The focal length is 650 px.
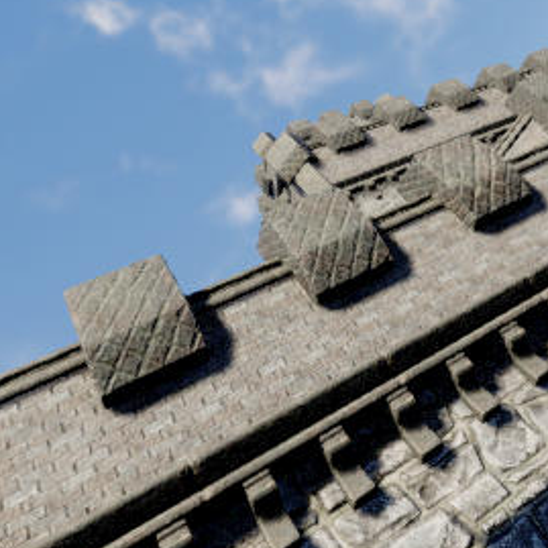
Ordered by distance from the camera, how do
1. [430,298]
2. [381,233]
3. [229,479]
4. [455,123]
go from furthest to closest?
[455,123] → [381,233] → [430,298] → [229,479]

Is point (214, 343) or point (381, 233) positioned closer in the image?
point (214, 343)

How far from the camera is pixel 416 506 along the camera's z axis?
840cm

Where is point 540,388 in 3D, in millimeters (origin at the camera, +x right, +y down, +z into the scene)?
(3800, 1590, 9206)

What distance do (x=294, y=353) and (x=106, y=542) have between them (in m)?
2.91

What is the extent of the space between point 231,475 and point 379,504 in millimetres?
1796

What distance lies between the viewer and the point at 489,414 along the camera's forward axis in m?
8.90

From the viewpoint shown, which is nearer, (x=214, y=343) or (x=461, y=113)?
(x=214, y=343)

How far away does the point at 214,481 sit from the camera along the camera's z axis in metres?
8.57

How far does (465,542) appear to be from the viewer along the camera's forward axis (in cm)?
804

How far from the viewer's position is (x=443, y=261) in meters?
10.4

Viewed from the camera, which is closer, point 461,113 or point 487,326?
point 487,326

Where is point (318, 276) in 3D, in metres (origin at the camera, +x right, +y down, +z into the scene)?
(0.72, -0.03, 9.93)

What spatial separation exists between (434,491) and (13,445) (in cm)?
505

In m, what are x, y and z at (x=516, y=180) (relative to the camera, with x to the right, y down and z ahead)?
(4.31, -1.63, 10.97)

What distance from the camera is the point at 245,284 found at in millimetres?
10435

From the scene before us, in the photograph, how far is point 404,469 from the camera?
8715 mm

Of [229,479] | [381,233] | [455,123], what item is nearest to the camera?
[229,479]

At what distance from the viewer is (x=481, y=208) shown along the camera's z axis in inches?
420

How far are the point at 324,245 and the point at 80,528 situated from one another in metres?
4.51

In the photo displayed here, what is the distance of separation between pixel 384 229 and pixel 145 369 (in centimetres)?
421

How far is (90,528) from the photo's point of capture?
8.25 meters

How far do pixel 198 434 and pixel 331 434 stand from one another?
1.60 metres
